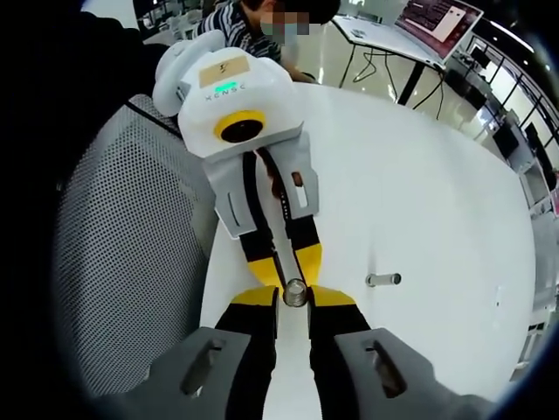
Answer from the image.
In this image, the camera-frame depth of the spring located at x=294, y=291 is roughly 11.8cm.
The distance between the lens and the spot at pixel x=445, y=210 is 23.7cm.
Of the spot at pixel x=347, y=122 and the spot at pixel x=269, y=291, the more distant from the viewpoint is the spot at pixel x=347, y=122.
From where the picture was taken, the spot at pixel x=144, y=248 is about 14.4cm away.
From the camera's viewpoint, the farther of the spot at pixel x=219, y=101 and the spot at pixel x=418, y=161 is the spot at pixel x=418, y=161.
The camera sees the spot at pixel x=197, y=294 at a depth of 21.5cm.
